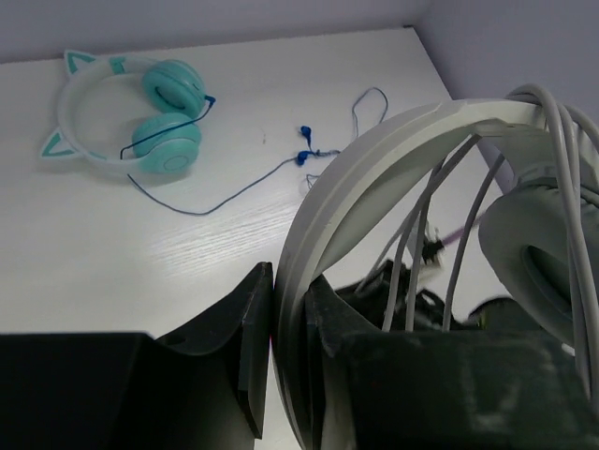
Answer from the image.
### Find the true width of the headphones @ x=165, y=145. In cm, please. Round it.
18 cm

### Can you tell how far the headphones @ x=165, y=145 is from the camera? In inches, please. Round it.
18 in

